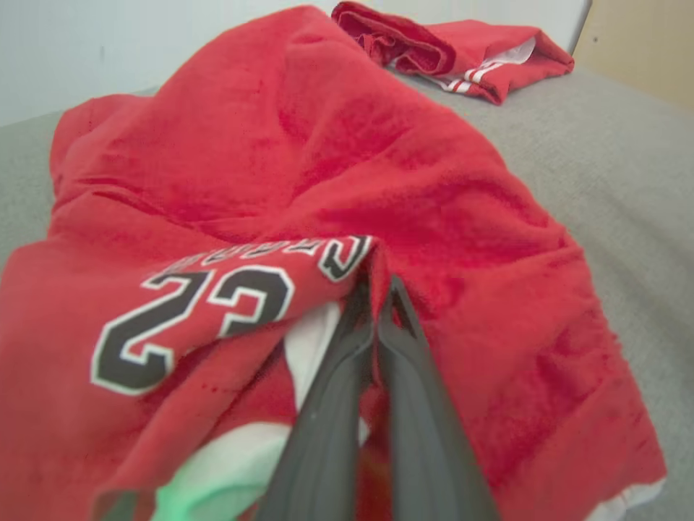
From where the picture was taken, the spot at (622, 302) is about 16 cm away.
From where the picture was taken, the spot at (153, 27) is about 44 cm away.
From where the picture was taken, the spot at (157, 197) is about 15 cm away.
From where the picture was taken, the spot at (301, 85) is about 15 cm away.
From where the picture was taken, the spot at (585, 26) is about 111 cm away.
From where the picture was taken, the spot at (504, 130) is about 26 cm away.
